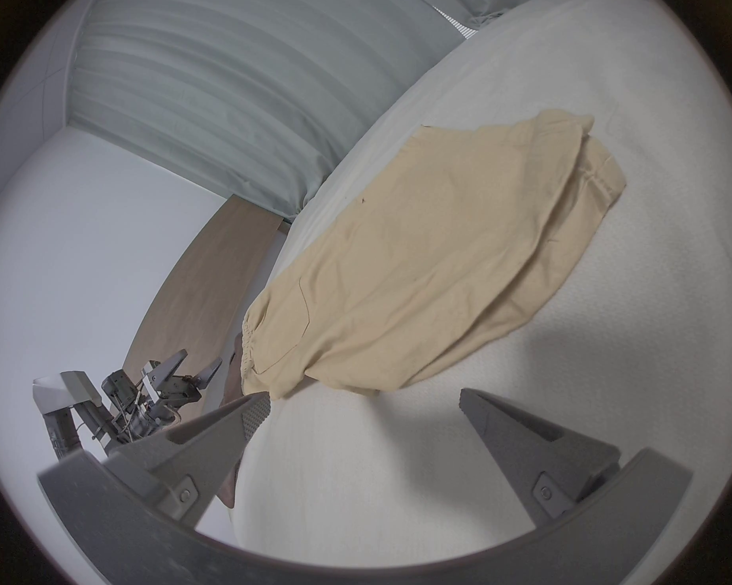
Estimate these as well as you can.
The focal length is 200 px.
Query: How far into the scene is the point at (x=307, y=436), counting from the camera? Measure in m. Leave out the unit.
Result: 0.17
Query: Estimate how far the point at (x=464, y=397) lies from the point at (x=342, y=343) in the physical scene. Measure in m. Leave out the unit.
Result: 0.09
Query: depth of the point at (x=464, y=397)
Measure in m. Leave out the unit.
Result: 0.08
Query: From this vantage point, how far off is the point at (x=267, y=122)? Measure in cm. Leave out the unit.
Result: 80
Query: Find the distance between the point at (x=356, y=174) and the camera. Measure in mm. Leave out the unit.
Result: 476
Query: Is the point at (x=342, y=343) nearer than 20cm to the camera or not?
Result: yes
